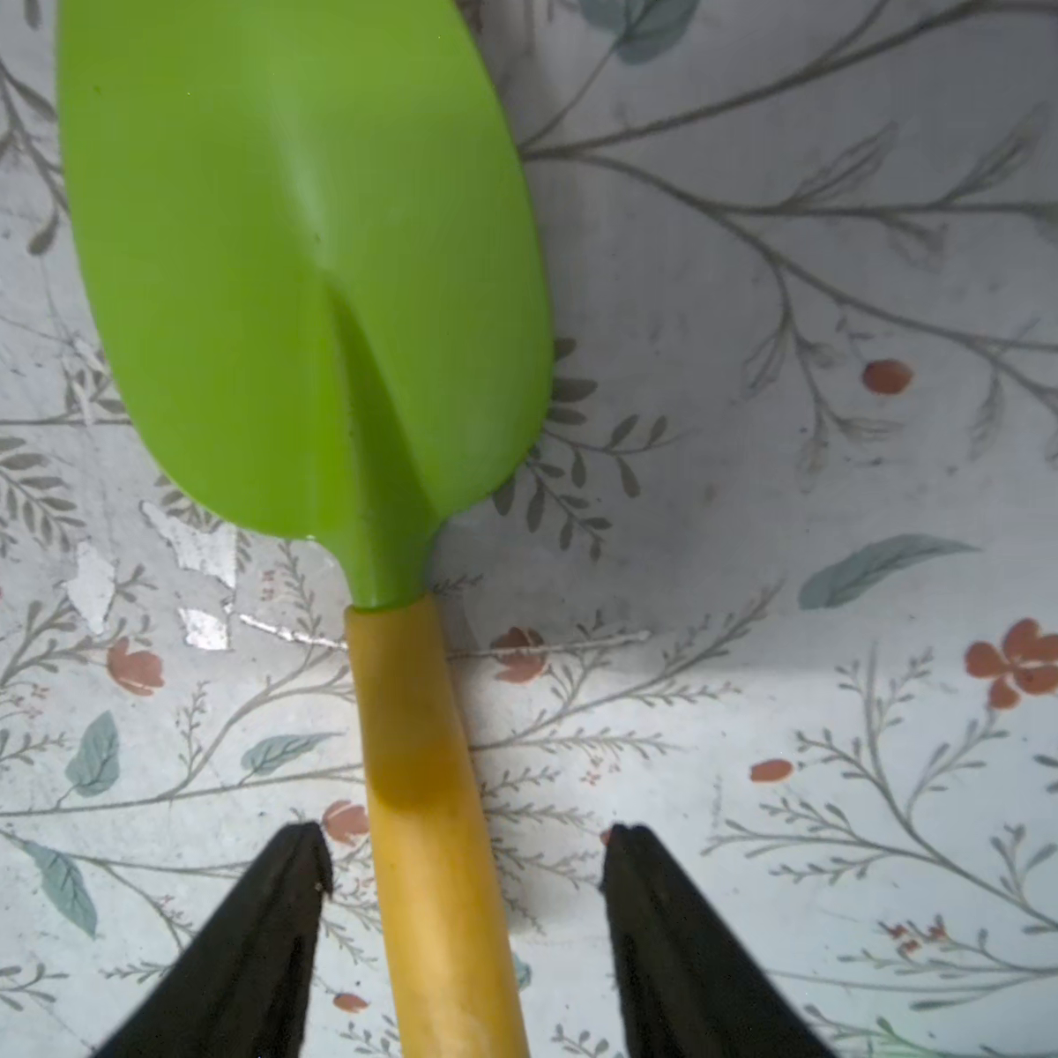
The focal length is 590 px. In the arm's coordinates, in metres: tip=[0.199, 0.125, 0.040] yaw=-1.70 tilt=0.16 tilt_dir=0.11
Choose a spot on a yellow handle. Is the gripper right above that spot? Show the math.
Yellow handle: pixel (439, 894)
Going straight down, the gripper lands at: (480, 718)
Offset right in the image: about -0.007 m
Offset up in the image: about -0.020 m
Image right, in the arm's axes = (cos(yaw), sin(yaw)) = (cos(-1.70), sin(-1.70)) = (-0.129, -0.992)
Image up, in the arm's axes = (-sin(yaw), cos(yaw)) = (0.992, -0.129)
Move = offset right * image right + offset up * image up = -0.007 * (-0.129, -0.992) + (-0.020) * (0.992, -0.129) = (-0.019, 0.010) m
New position = tip + move = (0.199, 0.125) + (-0.019, 0.010) = (0.180, 0.135) m
Distance to move = sqrt((-0.019)^2 + 0.010^2) = 0.021 m
Lined up (within 0.02 m)? 0.021 >= 0.02, so no
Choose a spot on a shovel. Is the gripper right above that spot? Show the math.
Shovel: pixel (310, 255)
Going straight down, the gripper lands at: (480, 718)
Offset right in the image: about -0.027 m
Offset up in the image: about 0.086 m
Image right, in the arm's axes = (cos(yaw), sin(yaw)) = (cos(-1.70), sin(-1.70)) = (-0.129, -0.992)
Image up, in the arm's axes = (-sin(yaw), cos(yaw)) = (0.992, -0.129)
Move = offset right * image right + offset up * image up = -0.027 * (-0.129, -0.992) + 0.086 * (0.992, -0.129) = (0.089, 0.016) m
New position = tip + move = (0.199, 0.125) + (0.089, 0.016) = (0.288, 0.141) m
Distance to move = sqrt(0.089^2 + 0.016^2) = 0.090 m
Lined up (within 0.02 m)? 0.090 >= 0.02, so no
